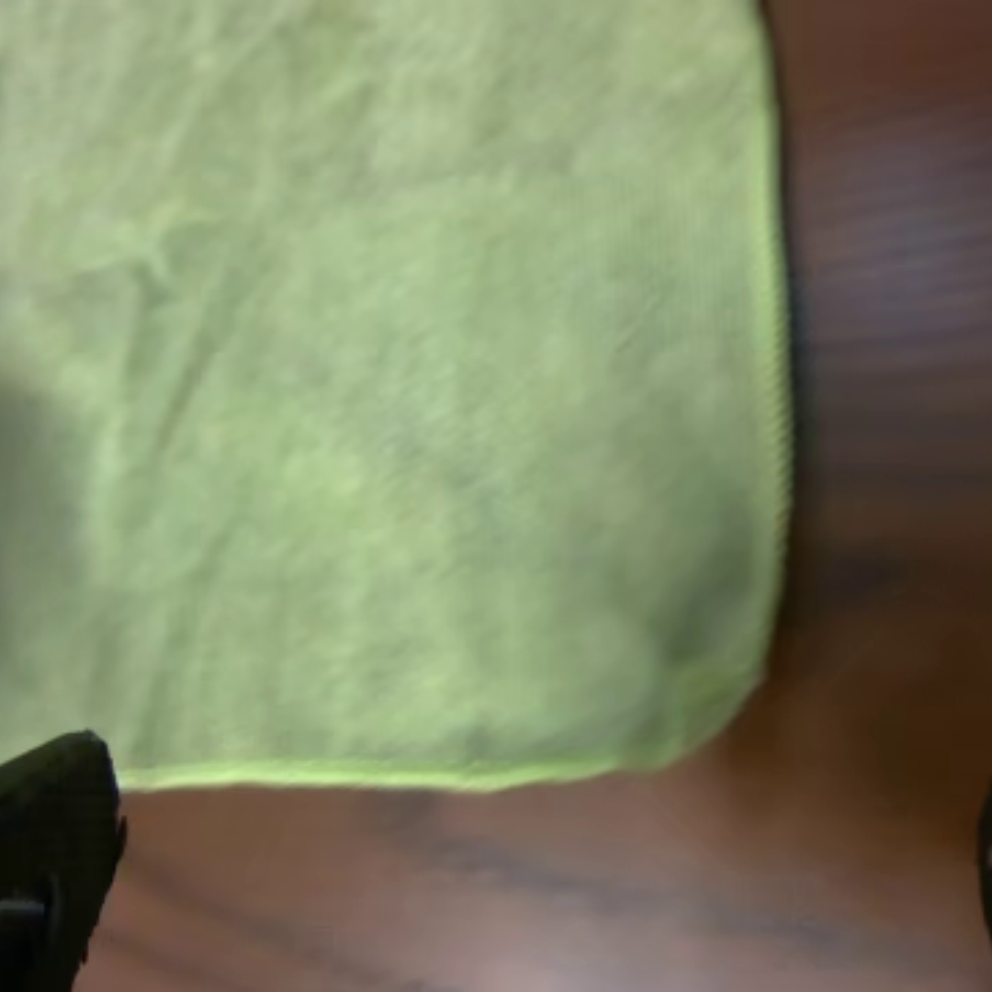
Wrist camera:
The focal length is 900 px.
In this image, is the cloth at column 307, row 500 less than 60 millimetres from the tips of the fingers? no
